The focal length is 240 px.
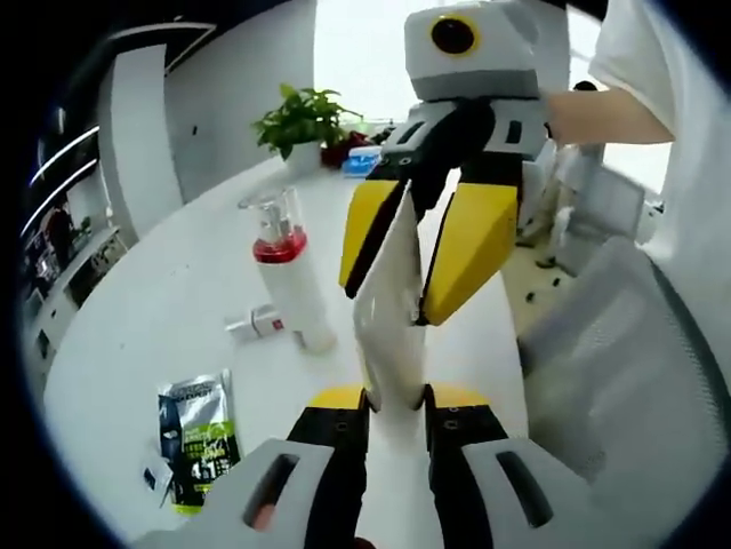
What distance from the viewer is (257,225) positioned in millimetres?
142

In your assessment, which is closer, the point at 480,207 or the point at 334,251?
the point at 480,207

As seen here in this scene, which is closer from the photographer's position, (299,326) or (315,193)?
(299,326)

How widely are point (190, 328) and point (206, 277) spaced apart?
0.414 ft

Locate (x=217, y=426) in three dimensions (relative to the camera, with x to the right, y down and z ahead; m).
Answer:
(-0.168, 0.142, 0.161)

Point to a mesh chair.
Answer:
[640, 389]

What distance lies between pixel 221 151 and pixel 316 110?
221.2 cm

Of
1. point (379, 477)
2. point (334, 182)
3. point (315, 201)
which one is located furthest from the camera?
point (334, 182)

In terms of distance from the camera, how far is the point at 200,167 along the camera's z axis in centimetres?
201.4

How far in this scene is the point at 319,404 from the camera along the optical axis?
90 millimetres

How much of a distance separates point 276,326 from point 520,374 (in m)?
0.267

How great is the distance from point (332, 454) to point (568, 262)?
1.240 m

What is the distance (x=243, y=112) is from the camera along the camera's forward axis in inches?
65.38

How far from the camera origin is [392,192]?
0.299 feet

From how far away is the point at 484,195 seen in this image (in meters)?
0.077

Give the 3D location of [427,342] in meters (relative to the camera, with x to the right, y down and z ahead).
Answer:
(0.042, 0.065, 0.252)

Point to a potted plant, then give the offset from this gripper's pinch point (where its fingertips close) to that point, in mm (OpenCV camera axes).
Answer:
(303, 120), offset (-281, -586, 513)

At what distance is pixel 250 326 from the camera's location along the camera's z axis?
239mm

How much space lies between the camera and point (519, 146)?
0.078 metres
